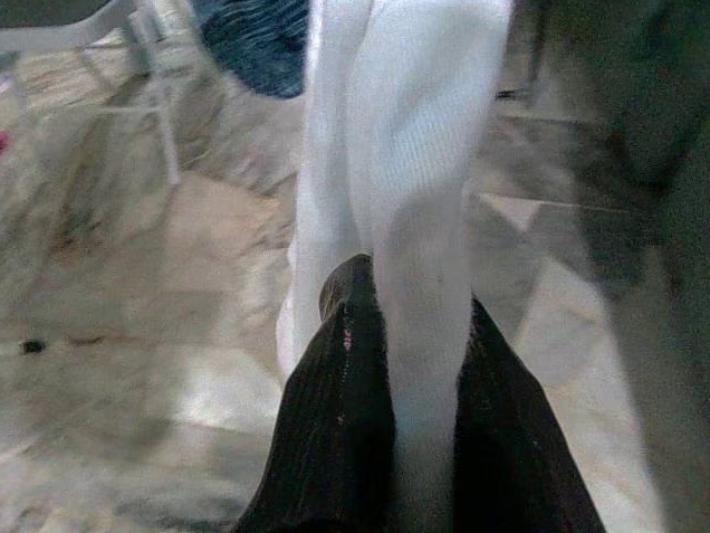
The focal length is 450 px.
Which has more distance from the camera: pixel (642, 279) or pixel (614, 112)?
=> Pixel (614, 112).
Which has more distance from the camera: pixel (459, 473) or pixel (17, 275)?
=> Pixel (17, 275).
Which has more distance from the camera: pixel (276, 213) or pixel (156, 516)?
=> Pixel (276, 213).
Give the depth of pixel (662, 379) relative to the camera.
=> 75.7 centimeters.
What is the Euclidean distance between pixel (642, 279) and pixel (276, 213)?
=> 74.9 centimeters.
Distance, pixel (156, 516) to pixel (614, 112)?
=> 117.2 centimeters.
